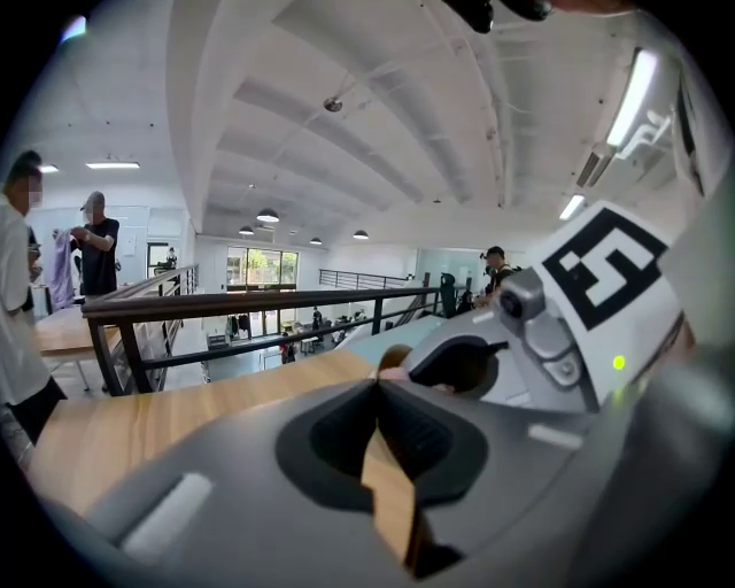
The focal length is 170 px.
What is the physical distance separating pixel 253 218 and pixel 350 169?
4.745 meters

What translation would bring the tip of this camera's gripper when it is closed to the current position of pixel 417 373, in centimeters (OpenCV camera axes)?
(3.3, 2.0, 3.5)

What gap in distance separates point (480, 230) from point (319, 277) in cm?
695.7

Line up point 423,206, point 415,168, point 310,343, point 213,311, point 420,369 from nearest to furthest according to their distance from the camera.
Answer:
point 420,369
point 213,311
point 415,168
point 423,206
point 310,343

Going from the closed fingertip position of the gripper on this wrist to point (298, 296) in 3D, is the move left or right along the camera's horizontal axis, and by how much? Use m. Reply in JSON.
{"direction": "left", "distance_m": 0.369}

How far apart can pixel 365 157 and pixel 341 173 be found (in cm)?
111.2

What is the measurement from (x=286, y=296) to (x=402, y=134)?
146.92 inches

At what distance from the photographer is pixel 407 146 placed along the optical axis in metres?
2.968

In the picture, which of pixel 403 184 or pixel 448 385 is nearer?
pixel 448 385

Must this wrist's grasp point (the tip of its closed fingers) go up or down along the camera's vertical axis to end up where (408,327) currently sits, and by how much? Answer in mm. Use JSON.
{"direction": "down", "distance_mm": 219}

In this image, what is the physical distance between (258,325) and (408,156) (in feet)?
29.719

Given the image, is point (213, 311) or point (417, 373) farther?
point (213, 311)

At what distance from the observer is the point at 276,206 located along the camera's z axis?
18.635ft

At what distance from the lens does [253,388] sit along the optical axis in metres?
0.452

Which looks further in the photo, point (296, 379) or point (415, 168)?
point (415, 168)

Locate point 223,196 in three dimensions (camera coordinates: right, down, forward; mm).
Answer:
(-5102, -3301, 4400)

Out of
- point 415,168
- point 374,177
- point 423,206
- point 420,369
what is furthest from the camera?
point 423,206

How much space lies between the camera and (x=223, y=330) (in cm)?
618.3

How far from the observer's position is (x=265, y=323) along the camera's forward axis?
7.846 m

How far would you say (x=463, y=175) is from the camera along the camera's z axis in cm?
356.0

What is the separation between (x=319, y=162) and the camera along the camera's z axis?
12.206ft

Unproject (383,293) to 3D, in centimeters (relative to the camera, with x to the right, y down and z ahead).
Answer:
(8.4, 0.4, 134.3)

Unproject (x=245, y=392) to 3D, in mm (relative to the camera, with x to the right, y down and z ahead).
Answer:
(-396, 310, 426)

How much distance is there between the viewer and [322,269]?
26.745 ft

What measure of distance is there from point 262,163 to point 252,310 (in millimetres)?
4799

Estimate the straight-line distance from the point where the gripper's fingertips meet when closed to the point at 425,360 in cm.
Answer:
5.4

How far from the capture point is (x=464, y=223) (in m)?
4.945
